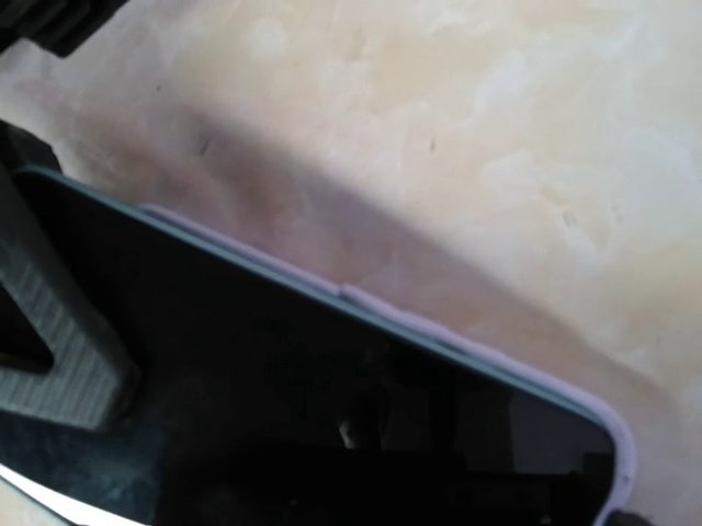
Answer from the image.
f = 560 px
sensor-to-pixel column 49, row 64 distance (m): 0.226
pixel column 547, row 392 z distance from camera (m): 0.096
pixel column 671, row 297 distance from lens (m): 0.100
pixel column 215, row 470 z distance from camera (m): 0.104
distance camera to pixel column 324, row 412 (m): 0.101
